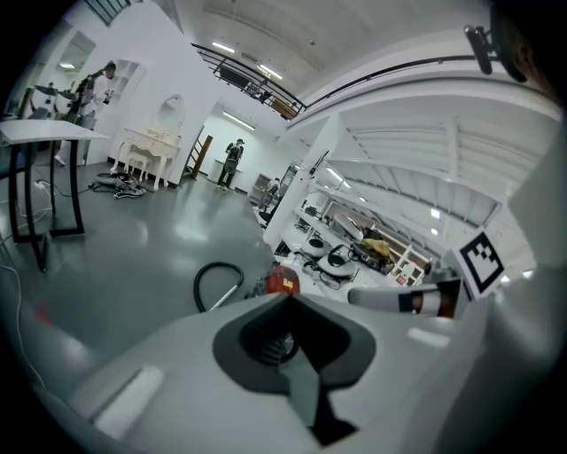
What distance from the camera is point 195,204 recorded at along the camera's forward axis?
78.40 inches

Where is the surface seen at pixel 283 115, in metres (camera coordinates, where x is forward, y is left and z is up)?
(3.560, 0.116, 3.542)

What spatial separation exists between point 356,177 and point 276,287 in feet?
5.922

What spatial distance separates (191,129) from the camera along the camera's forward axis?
68.45 inches

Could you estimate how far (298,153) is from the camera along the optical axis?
17.954 ft

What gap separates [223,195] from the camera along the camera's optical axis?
10.997ft

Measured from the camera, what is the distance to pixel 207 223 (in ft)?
5.605

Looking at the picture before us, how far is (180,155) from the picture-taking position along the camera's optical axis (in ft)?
6.061

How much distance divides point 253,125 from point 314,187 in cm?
436.4

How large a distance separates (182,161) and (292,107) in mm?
3820

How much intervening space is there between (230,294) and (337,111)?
2674 mm

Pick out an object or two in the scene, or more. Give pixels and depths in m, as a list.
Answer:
- vacuum [281, 280]: 0.772 m

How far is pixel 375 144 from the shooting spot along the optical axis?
2.105 metres

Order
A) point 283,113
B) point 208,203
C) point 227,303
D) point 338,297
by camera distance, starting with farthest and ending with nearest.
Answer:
point 283,113 > point 208,203 > point 338,297 > point 227,303

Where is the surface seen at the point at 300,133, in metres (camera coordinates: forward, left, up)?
(3.015, -0.361, 2.381)

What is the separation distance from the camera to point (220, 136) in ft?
12.725

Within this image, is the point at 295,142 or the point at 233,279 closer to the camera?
the point at 233,279

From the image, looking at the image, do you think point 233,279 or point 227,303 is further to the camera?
point 233,279
